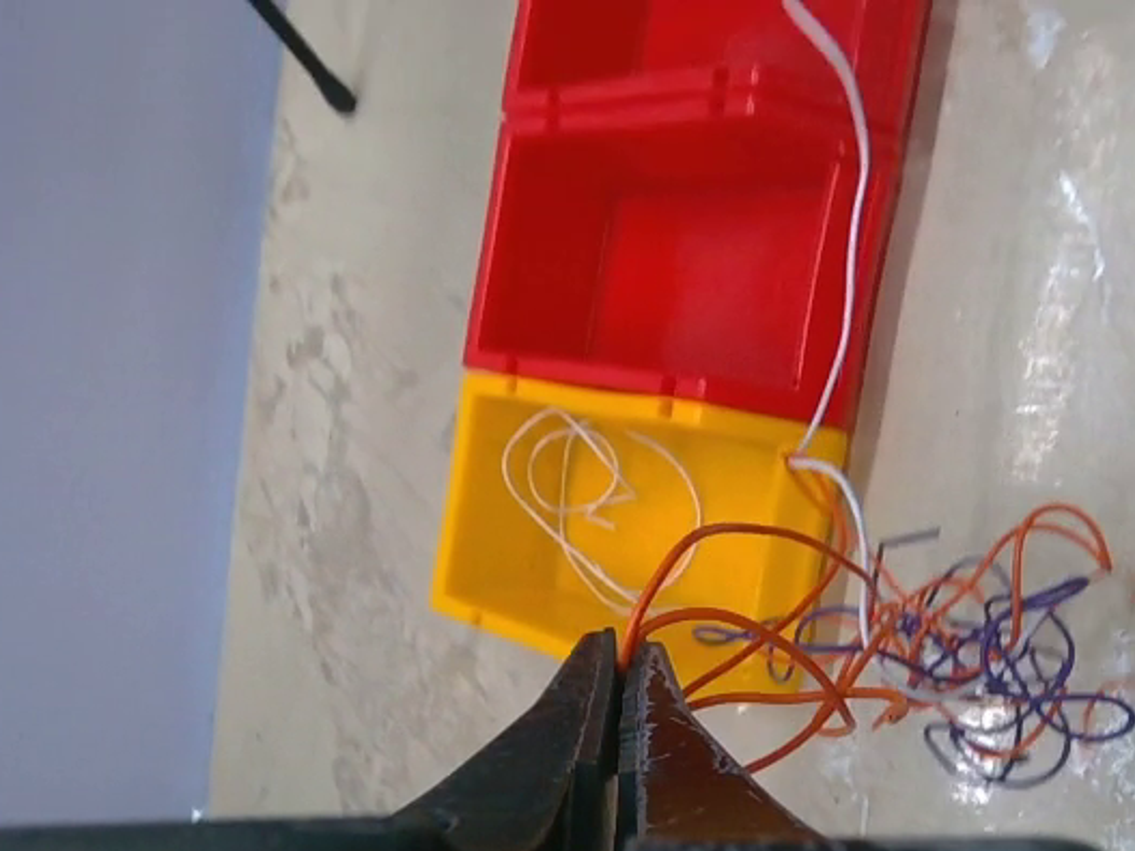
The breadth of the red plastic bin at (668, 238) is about 5 inches.
